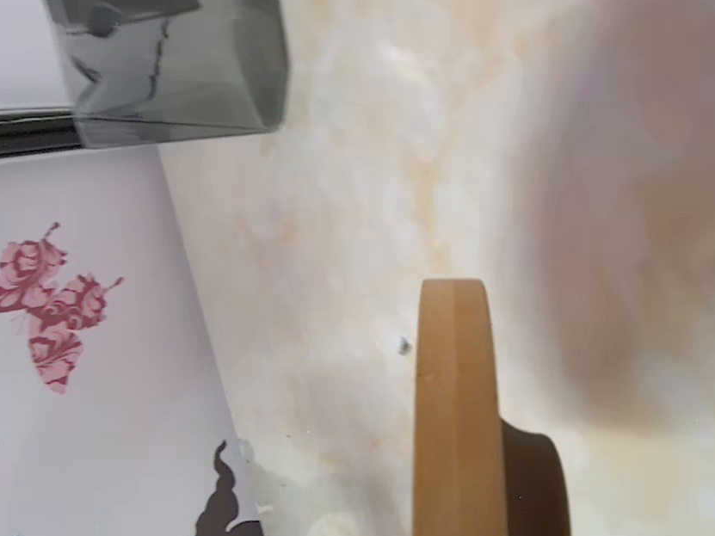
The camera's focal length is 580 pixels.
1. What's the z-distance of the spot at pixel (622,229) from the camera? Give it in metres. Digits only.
0.133
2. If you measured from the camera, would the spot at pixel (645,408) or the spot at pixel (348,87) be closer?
spot at pixel (645,408)
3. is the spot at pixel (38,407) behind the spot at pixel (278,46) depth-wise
yes
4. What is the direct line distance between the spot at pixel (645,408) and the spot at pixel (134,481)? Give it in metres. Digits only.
0.749
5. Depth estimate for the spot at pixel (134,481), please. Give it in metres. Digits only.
0.768
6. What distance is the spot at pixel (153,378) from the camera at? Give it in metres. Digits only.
0.793
